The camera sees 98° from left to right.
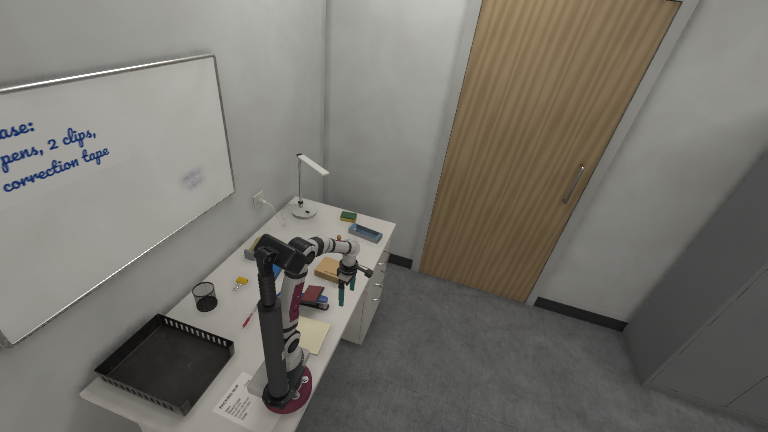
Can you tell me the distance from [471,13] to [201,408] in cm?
212.1

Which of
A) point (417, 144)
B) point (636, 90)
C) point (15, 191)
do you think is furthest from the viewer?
point (417, 144)

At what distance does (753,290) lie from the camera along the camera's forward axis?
1650mm

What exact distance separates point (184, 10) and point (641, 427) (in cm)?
301.7

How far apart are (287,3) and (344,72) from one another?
0.581 meters

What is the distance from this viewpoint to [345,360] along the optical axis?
2088 millimetres

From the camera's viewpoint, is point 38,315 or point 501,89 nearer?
point 38,315

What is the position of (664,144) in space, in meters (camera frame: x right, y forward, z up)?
(1.544, 1.845, 0.394)

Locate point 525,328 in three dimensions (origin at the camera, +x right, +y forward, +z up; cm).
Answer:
(103.9, 246.2, -82.6)

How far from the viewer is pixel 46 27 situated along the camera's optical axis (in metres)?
0.788

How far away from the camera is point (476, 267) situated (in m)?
2.627

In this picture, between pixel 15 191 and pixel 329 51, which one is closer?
pixel 15 191

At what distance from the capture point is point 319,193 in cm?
265.1

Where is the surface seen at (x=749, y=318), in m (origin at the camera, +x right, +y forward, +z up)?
(1.885, 1.728, -0.529)

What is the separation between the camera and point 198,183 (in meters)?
1.362

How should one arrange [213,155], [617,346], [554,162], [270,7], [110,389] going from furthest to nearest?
1. [617,346]
2. [554,162]
3. [270,7]
4. [213,155]
5. [110,389]

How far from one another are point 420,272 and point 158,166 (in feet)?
6.855

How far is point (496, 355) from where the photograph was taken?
2245 millimetres

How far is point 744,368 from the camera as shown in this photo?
1884mm

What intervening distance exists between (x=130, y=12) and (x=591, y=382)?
2905 millimetres

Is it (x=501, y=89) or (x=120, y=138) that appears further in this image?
(x=501, y=89)

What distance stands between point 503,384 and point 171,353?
5.983 ft

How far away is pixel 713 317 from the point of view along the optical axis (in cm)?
178.3
